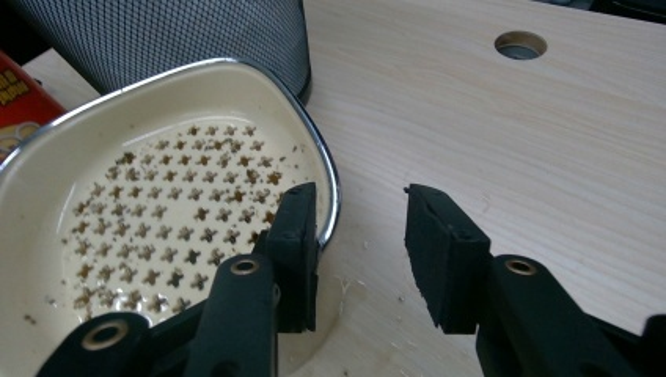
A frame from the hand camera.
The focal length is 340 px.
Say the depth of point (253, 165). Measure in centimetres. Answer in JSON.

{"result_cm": 18.1}

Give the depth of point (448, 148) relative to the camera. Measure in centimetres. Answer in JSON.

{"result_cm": 29.0}

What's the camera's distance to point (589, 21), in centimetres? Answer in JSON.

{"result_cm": 35.5}

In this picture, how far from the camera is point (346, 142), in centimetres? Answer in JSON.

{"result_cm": 30.8}

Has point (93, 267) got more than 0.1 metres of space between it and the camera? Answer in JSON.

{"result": true}

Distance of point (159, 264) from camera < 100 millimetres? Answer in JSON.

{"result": false}

